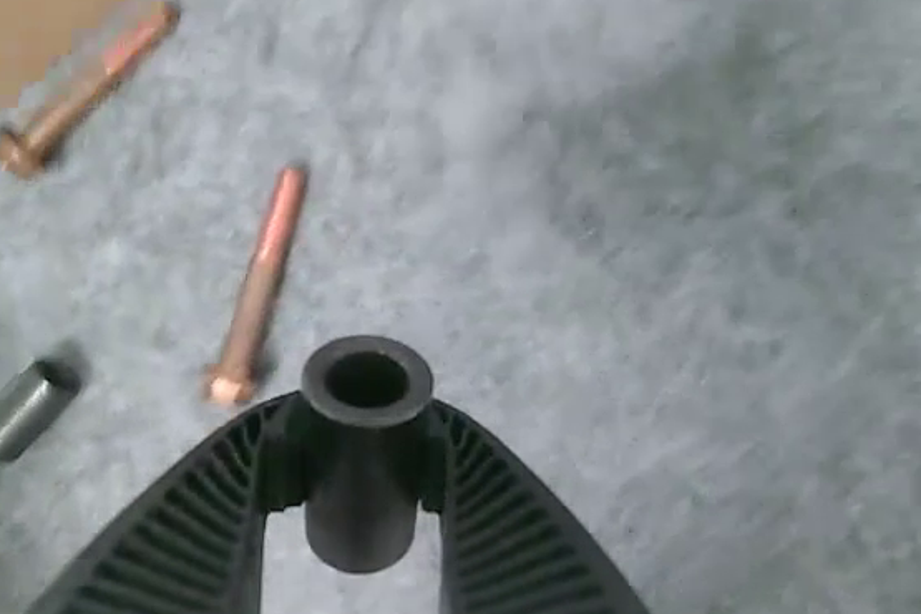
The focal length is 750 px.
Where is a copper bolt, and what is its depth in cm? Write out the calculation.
Position in the image: (22, 151)
Endpoints: (3, 168), (134, 27)
Size in the image = √((134 − 3)² + (168 − 27)²) = 192 px
Physical size ≈ 6.4 cm
Depth = focal length × physical size / size in the image = 750 × 6.4 / 192 = 25.0 cm
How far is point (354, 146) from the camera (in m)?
0.237
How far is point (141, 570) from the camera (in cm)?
8.7
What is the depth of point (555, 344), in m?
0.222
